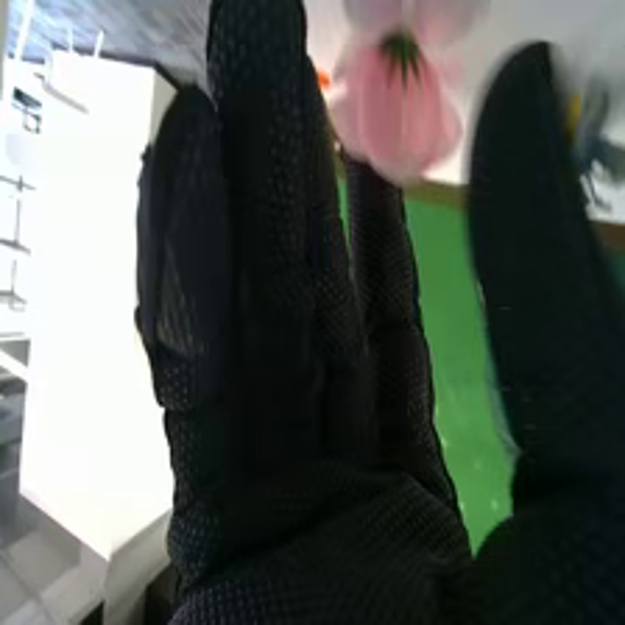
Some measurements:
From where the picture was taken, the point at (149, 121) is about 7.0 feet away.
The distance from the camera to the point at (99, 157) is 7.2 feet.
distance from the point at (99, 157) to the point at (96, 210) is roughly 0.7 feet
As far as I can tell, the point at (90, 185) is 7.2 feet from the camera.
The camera is separated from the point at (96, 525) by 7.4 feet.
The point at (104, 456) has a depth from the camera of 7.4 feet.
Along the camera's viewing axis, the point at (90, 484) is 7.4 feet out.
